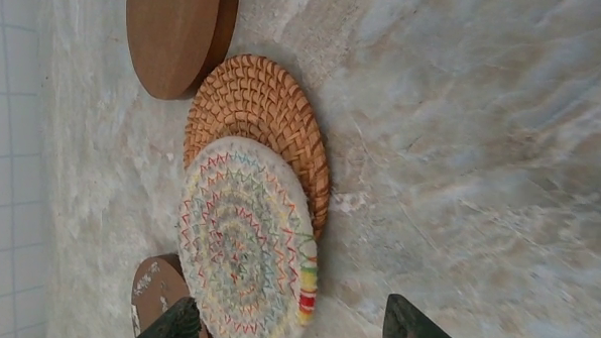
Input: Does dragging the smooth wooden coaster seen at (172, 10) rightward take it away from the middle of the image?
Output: no
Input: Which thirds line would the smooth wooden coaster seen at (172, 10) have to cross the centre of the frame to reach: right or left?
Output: right
